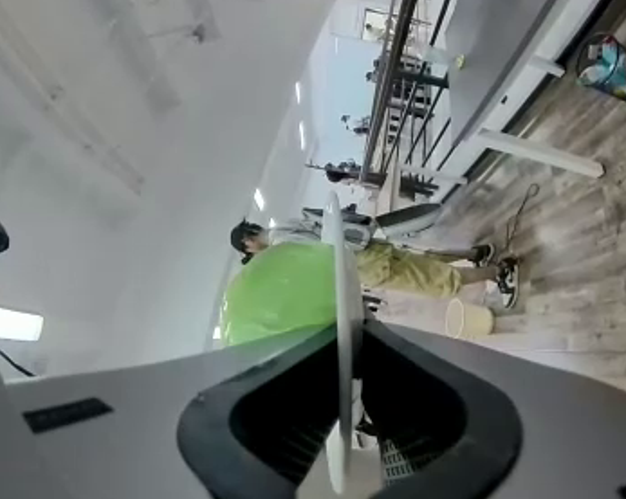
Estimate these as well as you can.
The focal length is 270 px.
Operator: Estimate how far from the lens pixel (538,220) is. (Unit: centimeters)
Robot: 115.0
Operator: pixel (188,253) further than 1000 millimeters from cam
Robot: yep
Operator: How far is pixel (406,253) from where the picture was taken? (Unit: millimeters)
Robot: 1470
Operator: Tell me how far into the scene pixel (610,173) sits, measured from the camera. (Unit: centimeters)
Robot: 67.0
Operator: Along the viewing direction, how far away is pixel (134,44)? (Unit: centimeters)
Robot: 203.5
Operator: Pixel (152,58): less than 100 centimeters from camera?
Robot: nope
